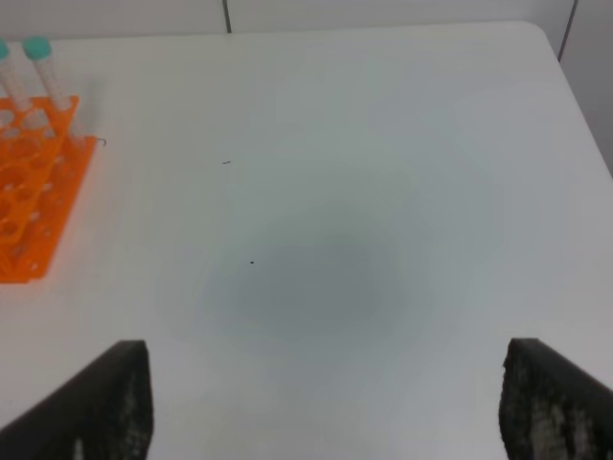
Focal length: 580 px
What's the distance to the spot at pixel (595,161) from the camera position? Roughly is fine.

525 millimeters

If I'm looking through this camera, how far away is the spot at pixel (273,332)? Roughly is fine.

426 millimeters

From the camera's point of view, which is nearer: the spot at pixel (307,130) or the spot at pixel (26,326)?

the spot at pixel (26,326)

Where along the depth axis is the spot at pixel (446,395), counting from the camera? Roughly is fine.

388 millimeters

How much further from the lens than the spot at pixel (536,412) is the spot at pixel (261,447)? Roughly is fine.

266 millimeters

